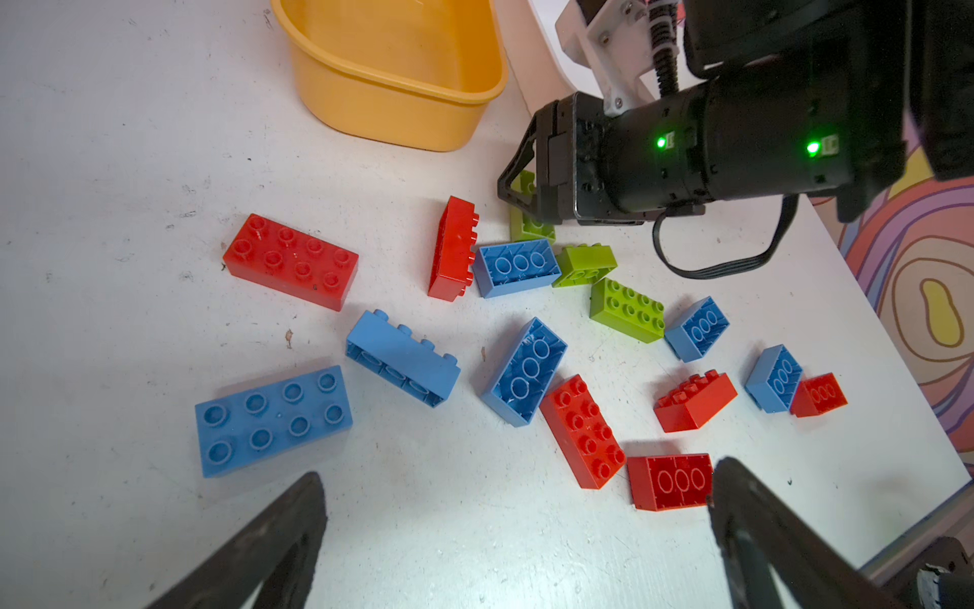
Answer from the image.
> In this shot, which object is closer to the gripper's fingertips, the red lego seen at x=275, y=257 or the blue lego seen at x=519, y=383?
The blue lego.
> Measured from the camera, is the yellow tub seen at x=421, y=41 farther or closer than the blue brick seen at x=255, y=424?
Farther.
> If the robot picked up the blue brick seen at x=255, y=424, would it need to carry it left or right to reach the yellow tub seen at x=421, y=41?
Right.
